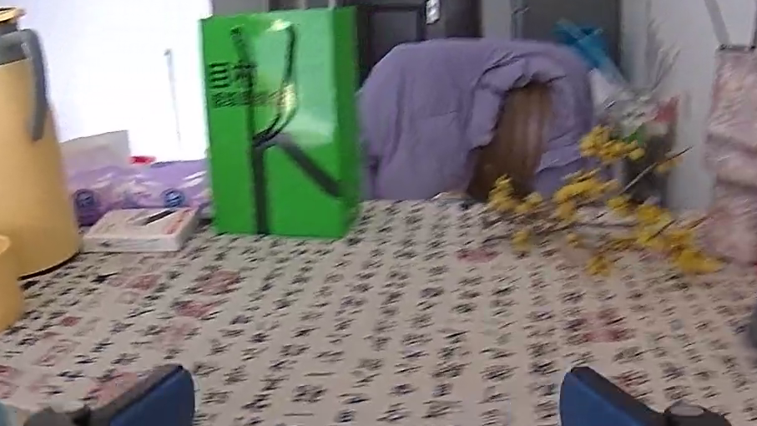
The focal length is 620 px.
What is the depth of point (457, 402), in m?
0.44
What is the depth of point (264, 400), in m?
0.45
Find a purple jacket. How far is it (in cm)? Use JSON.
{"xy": [430, 104], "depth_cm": 134.0}
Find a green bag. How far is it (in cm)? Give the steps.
Location: (282, 74)
Edge pixels: (277, 12), (288, 235)
Size in pixels = √((288 − 277)² + (235 − 12)²) = 223 px
True size ≈ 26.7 cm
Depth = focal length × true size / size in pixels = 620 × 26.7 / 223 = 74.2 cm
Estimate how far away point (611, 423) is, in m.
0.11
